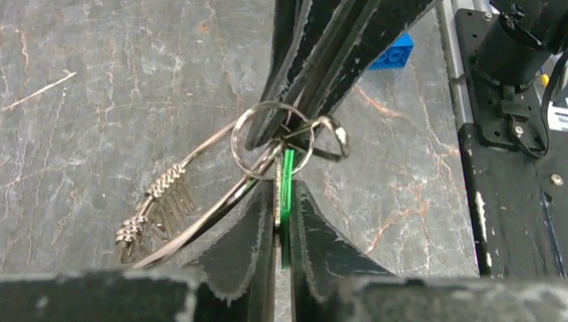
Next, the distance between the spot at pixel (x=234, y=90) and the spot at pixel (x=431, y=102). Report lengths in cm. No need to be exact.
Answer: ~20 cm
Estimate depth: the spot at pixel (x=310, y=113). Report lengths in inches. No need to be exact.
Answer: ~5 in
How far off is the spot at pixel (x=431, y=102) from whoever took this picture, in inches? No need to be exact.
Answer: ~17 in
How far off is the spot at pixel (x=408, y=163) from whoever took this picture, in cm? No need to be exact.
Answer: ~39 cm
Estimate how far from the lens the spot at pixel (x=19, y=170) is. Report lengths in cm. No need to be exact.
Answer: ~34 cm
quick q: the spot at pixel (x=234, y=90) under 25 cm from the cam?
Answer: No
